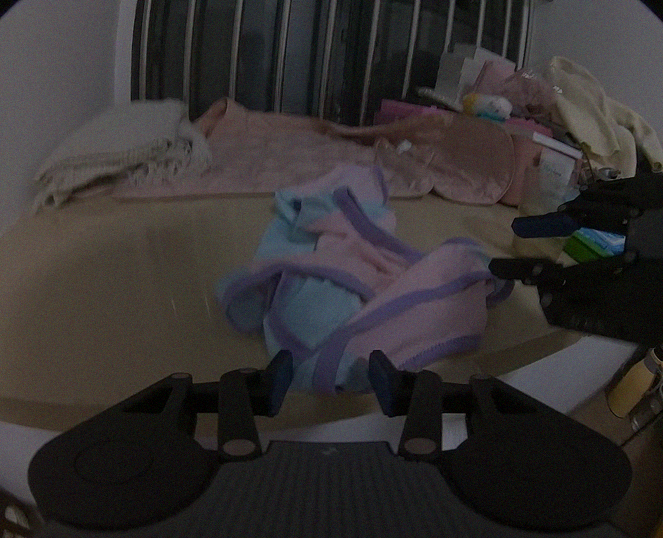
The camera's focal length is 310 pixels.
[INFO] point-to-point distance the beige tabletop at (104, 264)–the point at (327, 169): 0.382 meters
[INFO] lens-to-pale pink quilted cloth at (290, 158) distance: 0.558 meters
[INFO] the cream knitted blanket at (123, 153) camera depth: 0.379 meters
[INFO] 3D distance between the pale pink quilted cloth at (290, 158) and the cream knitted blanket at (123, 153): 0.310 meters
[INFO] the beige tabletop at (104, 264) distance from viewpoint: 0.245 meters
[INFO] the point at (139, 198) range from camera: 0.370 meters
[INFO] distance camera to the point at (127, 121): 0.423 meters
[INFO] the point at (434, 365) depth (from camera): 0.183 meters
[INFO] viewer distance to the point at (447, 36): 0.745 meters
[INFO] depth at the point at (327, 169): 0.506 meters
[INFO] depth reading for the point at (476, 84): 0.641 meters
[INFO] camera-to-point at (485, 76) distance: 0.599 meters
